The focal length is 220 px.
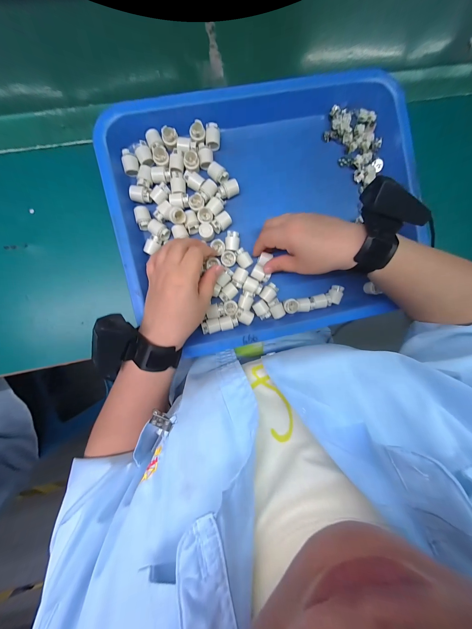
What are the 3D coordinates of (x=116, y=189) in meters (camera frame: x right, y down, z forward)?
(-0.158, -0.165, 0.286)

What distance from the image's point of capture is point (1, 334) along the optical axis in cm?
42.5

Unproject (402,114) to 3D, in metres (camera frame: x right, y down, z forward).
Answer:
(0.236, -0.284, 0.307)

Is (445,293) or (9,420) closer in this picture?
(445,293)

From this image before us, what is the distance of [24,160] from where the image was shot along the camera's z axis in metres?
0.45

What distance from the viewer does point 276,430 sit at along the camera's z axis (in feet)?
0.66

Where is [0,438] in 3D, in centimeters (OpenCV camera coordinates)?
(-49.1, 25.9, 45.2)

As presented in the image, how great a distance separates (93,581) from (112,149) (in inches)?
17.19

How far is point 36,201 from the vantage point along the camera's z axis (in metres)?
0.49

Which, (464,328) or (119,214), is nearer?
(464,328)

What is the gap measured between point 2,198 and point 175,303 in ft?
1.62

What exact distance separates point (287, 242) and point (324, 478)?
23.2cm

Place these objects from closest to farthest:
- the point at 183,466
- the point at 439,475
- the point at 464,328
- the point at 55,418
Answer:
the point at 439,475, the point at 183,466, the point at 464,328, the point at 55,418

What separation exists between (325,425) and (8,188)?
0.69 metres

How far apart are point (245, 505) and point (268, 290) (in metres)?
0.24

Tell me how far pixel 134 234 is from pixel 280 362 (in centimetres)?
25.7

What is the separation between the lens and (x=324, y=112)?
1.100 ft

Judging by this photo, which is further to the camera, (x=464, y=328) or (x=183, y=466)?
(x=464, y=328)

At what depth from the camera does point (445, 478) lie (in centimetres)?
11.0

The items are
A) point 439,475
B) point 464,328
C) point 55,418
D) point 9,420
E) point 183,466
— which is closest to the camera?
point 439,475

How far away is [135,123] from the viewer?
302 millimetres

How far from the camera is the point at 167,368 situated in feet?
0.88

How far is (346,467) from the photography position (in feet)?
0.49
